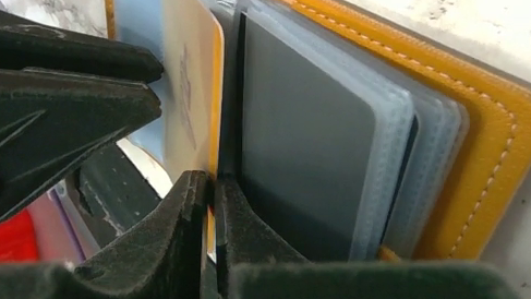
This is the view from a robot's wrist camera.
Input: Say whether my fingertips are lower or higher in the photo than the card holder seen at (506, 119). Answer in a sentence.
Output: The fingertips are lower in the photo.
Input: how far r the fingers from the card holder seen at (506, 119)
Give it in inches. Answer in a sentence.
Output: The card holder seen at (506, 119) is located 3.6 inches from the end effector's fingertips.
